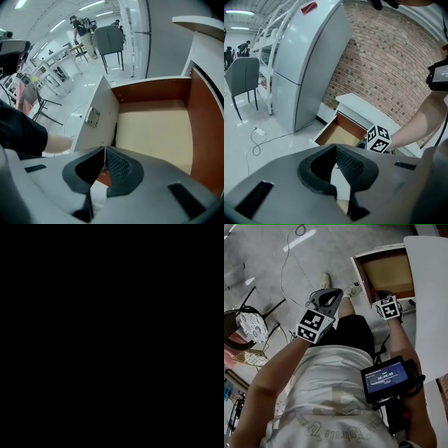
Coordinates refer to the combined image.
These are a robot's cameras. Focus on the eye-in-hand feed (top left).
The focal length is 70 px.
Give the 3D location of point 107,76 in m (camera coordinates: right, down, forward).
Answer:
(-0.073, -0.735, 1.248)

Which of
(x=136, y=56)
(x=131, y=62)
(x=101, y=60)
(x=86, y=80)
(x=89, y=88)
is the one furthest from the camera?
(x=101, y=60)

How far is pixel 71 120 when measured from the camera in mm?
871

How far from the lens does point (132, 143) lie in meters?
0.21

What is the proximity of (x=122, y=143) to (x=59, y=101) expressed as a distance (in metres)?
1.54

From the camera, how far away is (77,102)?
1.03 m

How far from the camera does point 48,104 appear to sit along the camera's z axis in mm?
1208

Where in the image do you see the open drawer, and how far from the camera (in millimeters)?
(156, 127), 204 millimeters

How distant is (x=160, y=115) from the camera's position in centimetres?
21.6

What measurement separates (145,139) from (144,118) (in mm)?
77

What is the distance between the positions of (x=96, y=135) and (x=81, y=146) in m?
0.05

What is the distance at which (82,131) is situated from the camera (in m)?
0.12

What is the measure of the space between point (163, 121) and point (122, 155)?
0.695 ft

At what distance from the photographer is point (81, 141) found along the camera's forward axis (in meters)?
0.12

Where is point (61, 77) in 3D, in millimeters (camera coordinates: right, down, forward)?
(-1489, -1083, 1540)

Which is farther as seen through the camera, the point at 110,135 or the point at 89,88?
the point at 89,88

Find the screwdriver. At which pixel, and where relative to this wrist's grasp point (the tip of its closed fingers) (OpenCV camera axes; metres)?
(114,132), offset (0.031, 0.023, 0.143)

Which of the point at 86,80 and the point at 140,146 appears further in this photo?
the point at 86,80

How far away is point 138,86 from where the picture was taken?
0.694ft
